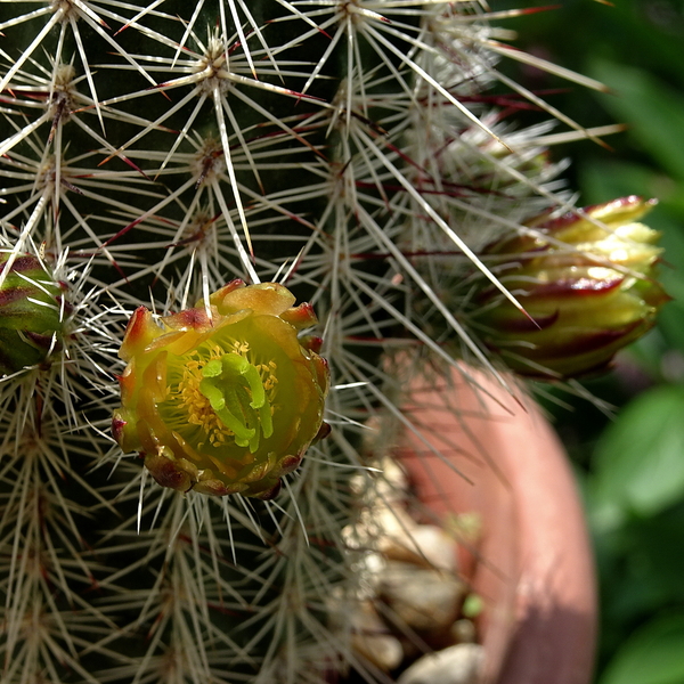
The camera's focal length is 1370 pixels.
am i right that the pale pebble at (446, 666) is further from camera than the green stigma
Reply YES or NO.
YES
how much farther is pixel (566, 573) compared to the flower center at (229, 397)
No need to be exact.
11 cm
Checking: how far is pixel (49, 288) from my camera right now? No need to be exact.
15 cm
